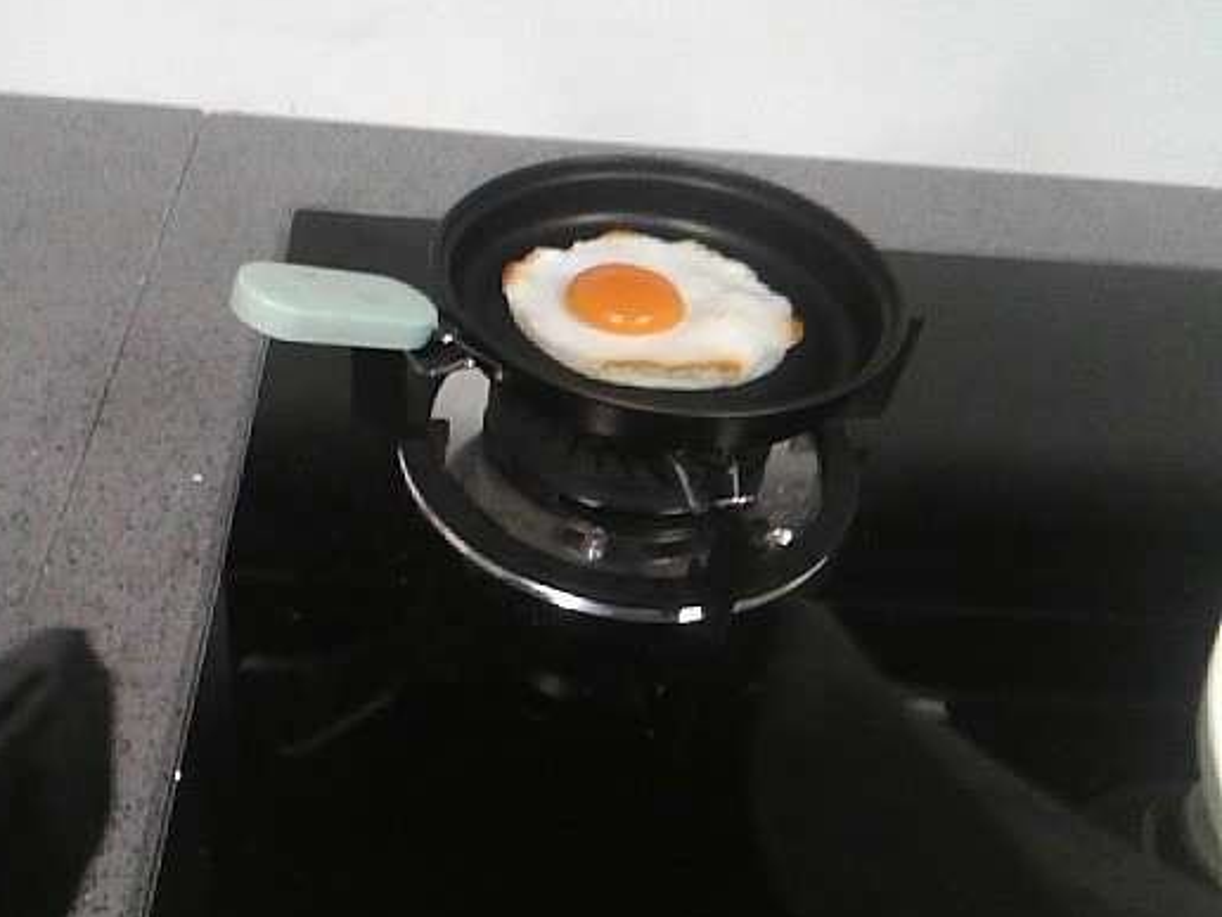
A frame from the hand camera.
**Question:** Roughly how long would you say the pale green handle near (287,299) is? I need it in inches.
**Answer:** approx. 2.4 inches

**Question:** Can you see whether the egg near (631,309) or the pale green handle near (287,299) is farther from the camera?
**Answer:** the egg

